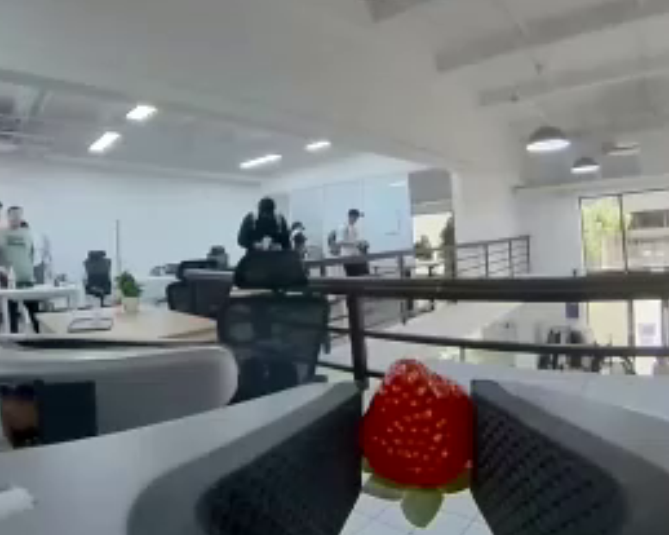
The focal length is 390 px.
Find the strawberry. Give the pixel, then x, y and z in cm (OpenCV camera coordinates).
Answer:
(417, 430), at (2.1, 4.4, 10.2)

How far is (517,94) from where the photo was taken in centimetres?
498.3

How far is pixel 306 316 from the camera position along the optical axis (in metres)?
1.722

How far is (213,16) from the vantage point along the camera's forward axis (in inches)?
111.04

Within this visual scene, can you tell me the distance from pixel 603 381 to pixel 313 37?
3822mm

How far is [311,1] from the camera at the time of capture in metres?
3.306

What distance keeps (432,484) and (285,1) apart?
4.056 meters

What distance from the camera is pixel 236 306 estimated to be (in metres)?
1.810

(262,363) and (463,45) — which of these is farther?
(463,45)

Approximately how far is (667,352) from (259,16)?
3746 millimetres

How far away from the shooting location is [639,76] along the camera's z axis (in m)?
3.864

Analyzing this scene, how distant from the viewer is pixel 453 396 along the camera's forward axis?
10.2 cm

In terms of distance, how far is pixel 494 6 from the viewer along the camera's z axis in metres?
3.437

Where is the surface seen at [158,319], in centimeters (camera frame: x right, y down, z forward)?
(-106.6, 33.2, 239.8)

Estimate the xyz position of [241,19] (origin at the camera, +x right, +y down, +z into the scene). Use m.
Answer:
(-0.897, -2.098, 2.988)

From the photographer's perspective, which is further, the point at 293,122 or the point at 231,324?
the point at 293,122

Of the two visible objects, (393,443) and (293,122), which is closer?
(393,443)

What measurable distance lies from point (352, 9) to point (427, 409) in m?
4.368
